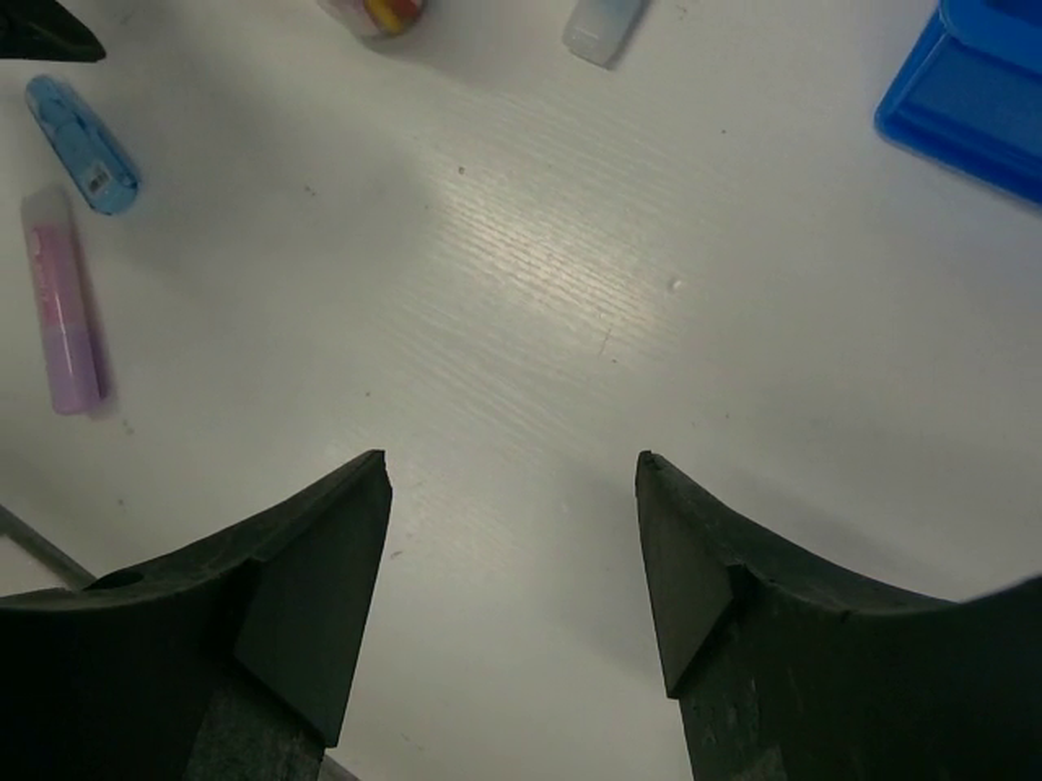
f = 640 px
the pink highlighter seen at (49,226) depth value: 33.0 centimetres
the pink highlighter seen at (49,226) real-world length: 12.2 centimetres
